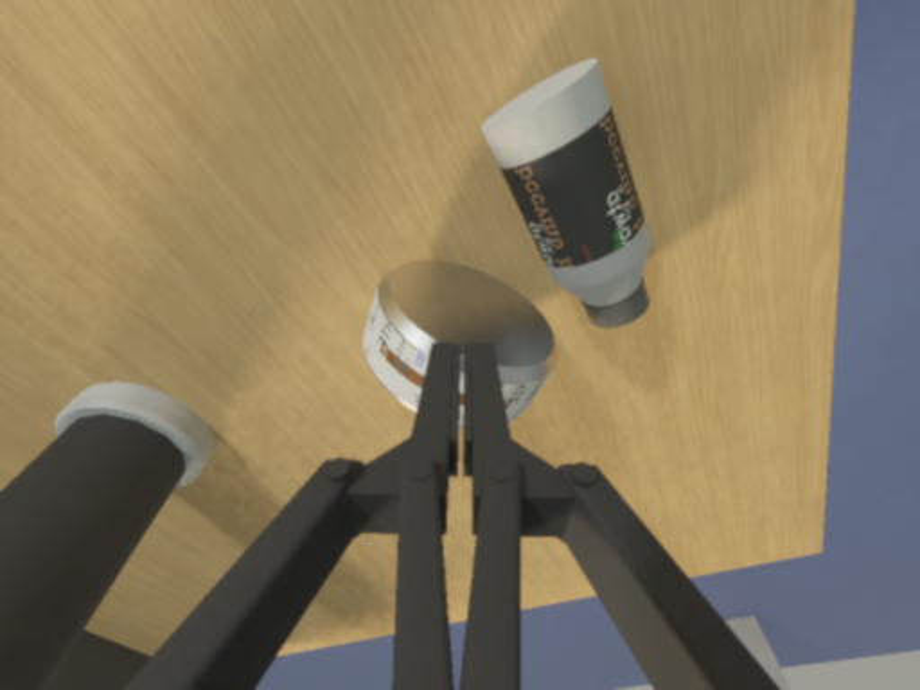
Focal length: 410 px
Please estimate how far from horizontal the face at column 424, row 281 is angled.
90 degrees
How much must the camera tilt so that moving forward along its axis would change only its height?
36 degrees
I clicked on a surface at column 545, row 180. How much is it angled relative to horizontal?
25 degrees
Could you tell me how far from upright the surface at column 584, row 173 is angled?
80 degrees
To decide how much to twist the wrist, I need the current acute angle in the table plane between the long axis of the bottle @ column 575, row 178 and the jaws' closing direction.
60 degrees
